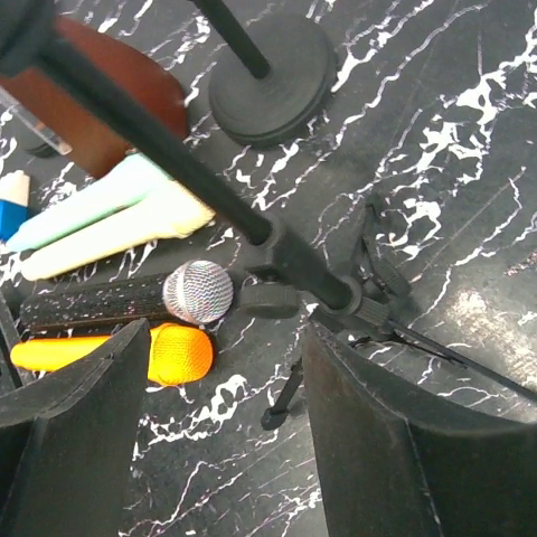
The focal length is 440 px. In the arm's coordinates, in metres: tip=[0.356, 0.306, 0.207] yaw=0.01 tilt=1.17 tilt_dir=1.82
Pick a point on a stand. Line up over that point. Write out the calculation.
Stand: at (269, 86)
Where the gripper would land: (355, 356)
Offset right in the picture: about -0.048 m
Offset up in the picture: about 0.218 m
Picture right, in the arm's axes = (cos(yaw), sin(yaw)) = (cos(0.01), sin(0.01)) = (1.000, 0.010)
Picture up, in the arm's axes = (-sin(yaw), cos(yaw)) = (-0.010, 1.000)
Move = offset right * picture right + offset up * picture up = -0.048 * (1.000, 0.010) + 0.218 * (-0.010, 1.000) = (-0.050, 0.218) m
Target = tip + move = (0.356, 0.306) + (-0.050, 0.218) = (0.306, 0.524) m
Length of the move = sqrt((-0.050)^2 + 0.218^2) = 0.224 m
Lined up already (within 0.02 m)? 0.224 >= 0.02, so no
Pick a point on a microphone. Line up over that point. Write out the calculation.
Microphone: at (195, 295)
Where the gripper would land: (355, 356)
Offset right in the picture: about -0.104 m
Offset up in the picture: about 0.045 m
Picture right, in the arm's axes = (cos(yaw), sin(yaw)) = (cos(0.01), sin(0.01)) = (1.000, 0.010)
Picture up, in the arm's axes = (-sin(yaw), cos(yaw)) = (-0.010, 1.000)
Move = offset right * picture right + offset up * picture up = -0.104 * (1.000, 0.010) + 0.045 * (-0.010, 1.000) = (-0.104, 0.044) m
Target = tip + move = (0.356, 0.306) + (-0.104, 0.044) = (0.252, 0.350) m
Length of the move = sqrt((-0.104)^2 + 0.044^2) = 0.113 m
Lined up already (within 0.02 m)? 0.113 >= 0.02, so no
